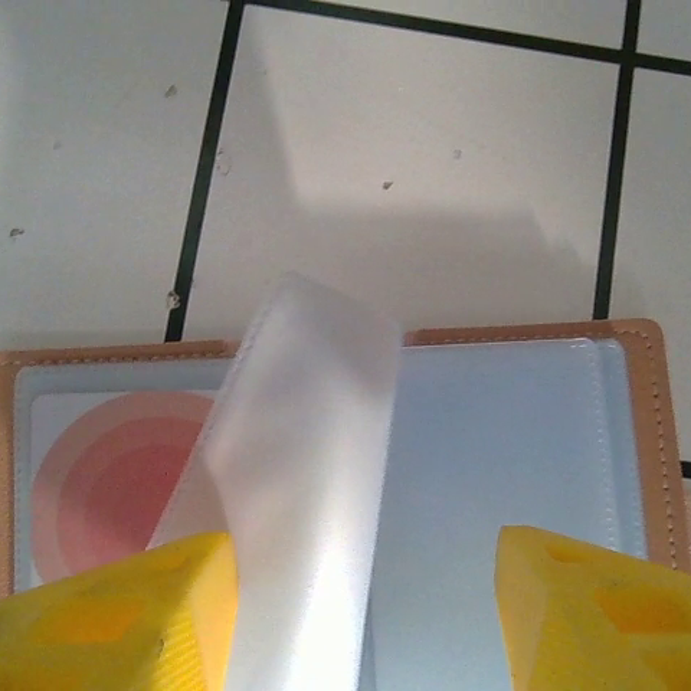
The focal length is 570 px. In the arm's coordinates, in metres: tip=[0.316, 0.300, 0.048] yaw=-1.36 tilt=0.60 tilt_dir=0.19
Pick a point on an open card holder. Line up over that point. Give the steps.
Open card holder: pixel (526, 434)
Spot straight below the gripper: (361, 531)
Offset right in the image ≈ 0.037 m
Offset up in the image ≈ 0.020 m
Image right, in the arm's axes = (cos(yaw), sin(yaw)) = (cos(-1.36), sin(-1.36)) = (0.209, -0.978)
Image up, in the arm's axes = (-sin(yaw), cos(yaw)) = (0.978, 0.209)
Move = offset right · image right + offset up · image up = 0.037 · (0.209, -0.978) + 0.020 · (0.978, 0.209) = (0.027, -0.032) m
Goal = tip + move = (0.316, 0.300) + (0.027, -0.032) = (0.343, 0.268) m
Distance to move = √(0.027² + (-0.032)²) = 0.042 m
Already lined up (within 0.02 m)? 0.042 ≥ 0.02, so no
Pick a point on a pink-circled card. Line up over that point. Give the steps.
Pink-circled card: pixel (110, 482)
Spot straight below the gripper: (361, 531)
Offset right in the image ≈ -0.055 m
Offset up in the image ≈ 0.011 m
Image right, in the arm's axes = (cos(yaw), sin(yaw)) = (cos(-1.36), sin(-1.36)) = (0.209, -0.978)
Image up, in the arm's axes = (-sin(yaw), cos(yaw)) = (0.978, 0.209)
Move = offset right · image right + offset up · image up = -0.055 · (0.209, -0.978) + 0.011 · (0.978, 0.209) = (-0.001, 0.056) m
Goal = tip + move = (0.316, 0.300) + (-0.001, 0.056) = (0.315, 0.356) m
Distance to move = √((-0.001)² + 0.056²) = 0.056 m
Already lined up (within 0.02 m)? 0.056 ≥ 0.02, so no
